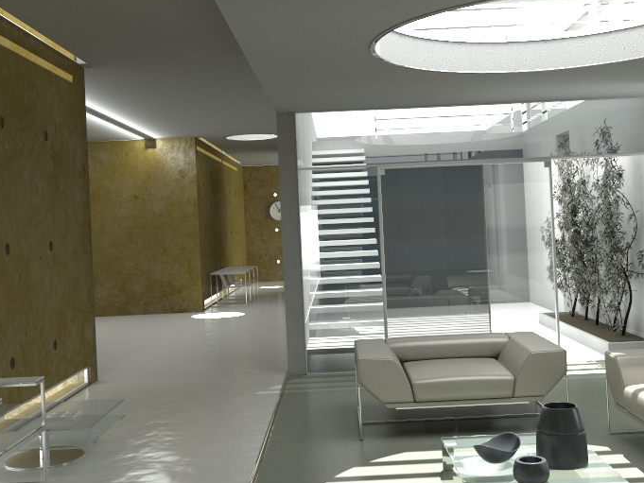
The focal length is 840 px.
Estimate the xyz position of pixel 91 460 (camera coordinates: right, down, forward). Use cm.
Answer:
(-156, 148, 577)

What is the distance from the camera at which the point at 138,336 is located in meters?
12.6

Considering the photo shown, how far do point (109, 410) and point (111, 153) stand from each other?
10591mm

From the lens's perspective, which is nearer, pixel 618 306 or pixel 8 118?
pixel 8 118

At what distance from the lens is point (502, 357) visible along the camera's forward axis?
6475 mm

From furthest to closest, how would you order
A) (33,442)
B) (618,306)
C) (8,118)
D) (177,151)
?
(177,151) > (618,306) > (8,118) > (33,442)

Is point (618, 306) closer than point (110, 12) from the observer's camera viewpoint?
No

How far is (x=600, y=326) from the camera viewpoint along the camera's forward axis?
1029 centimetres

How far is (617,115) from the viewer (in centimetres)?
856

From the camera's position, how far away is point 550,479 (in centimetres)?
420

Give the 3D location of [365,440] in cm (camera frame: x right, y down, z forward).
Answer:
(31, 139, 591)

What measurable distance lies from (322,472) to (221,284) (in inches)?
533

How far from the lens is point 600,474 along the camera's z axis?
4227 mm

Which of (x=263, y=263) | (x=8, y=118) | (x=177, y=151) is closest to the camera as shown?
(x=8, y=118)

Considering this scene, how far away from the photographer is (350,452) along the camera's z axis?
5.64m

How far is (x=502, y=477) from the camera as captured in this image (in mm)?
4268

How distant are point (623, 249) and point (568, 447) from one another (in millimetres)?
5212

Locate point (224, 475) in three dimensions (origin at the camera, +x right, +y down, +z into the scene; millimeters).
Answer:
(-601, 1449, 5251)

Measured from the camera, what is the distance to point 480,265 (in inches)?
338

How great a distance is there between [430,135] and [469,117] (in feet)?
1.45

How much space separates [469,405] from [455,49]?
277 centimetres

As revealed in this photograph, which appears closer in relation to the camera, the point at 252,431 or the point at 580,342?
the point at 252,431

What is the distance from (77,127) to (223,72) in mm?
1800
